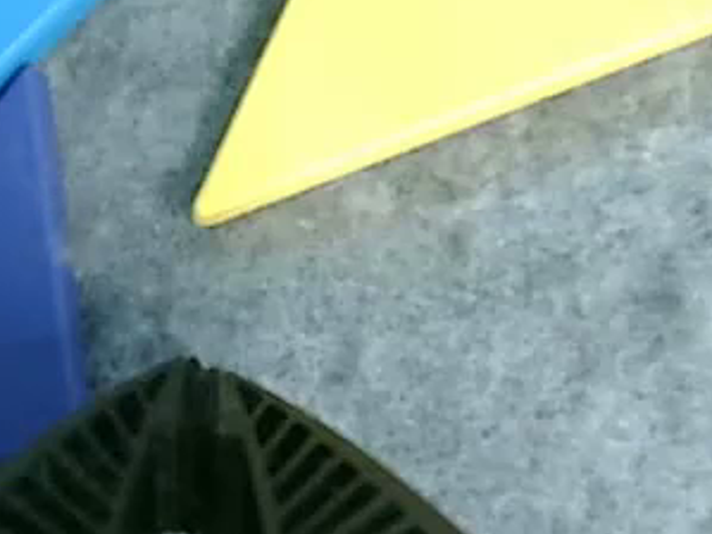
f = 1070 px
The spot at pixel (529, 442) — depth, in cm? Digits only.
13.6

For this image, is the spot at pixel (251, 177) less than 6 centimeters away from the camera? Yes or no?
No

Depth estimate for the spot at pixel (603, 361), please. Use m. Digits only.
0.137

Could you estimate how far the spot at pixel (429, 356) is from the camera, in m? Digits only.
0.136

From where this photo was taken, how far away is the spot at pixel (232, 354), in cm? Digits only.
13.5

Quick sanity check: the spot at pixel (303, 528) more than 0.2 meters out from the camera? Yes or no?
No

